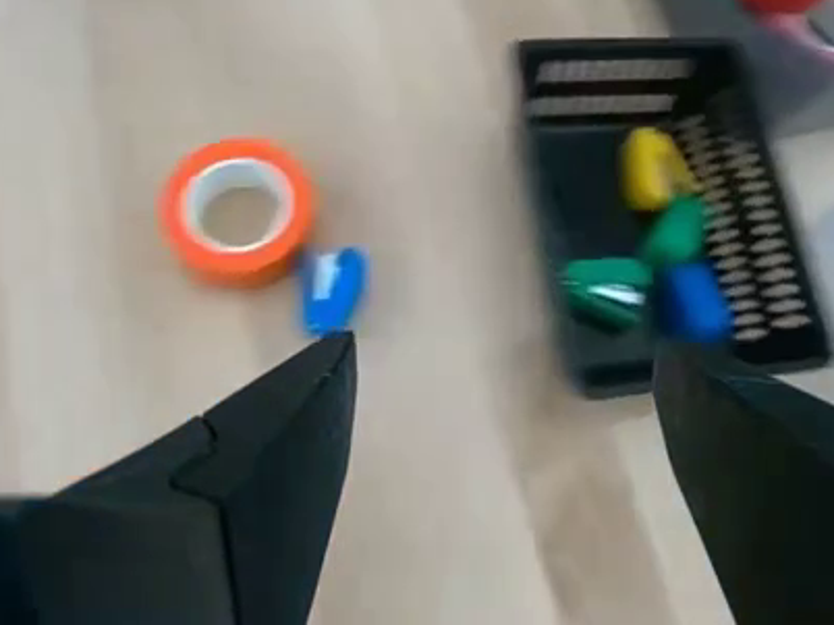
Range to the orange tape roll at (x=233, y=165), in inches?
11.3 inches
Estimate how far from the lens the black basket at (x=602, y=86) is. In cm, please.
32.3 centimetres
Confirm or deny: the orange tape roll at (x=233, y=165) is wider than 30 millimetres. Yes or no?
Yes
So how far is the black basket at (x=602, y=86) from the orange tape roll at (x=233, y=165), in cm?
17.5 centimetres
